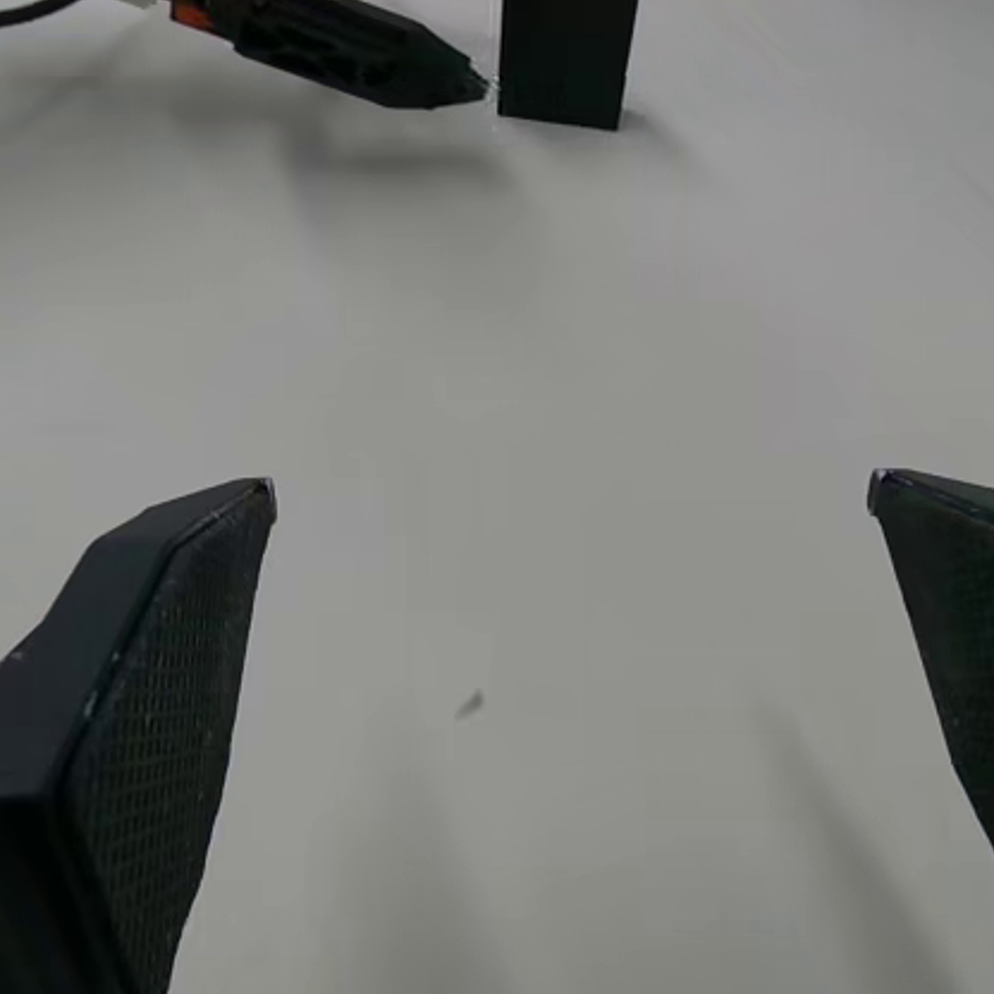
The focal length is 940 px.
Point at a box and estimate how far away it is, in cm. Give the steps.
Position in the image: (569, 34)
Endpoints: (503, 27), (629, 42)
Apparent span = √((629 − 503)² + (42 − 27)²) = 127 px
True span ≈ 4.2 cm
Distance = focal length × true span / apparent span = 940 × 4.2 / 127 = 31.1 cm
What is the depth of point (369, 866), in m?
0.167
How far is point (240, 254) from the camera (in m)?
0.285
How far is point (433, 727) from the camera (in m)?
0.186
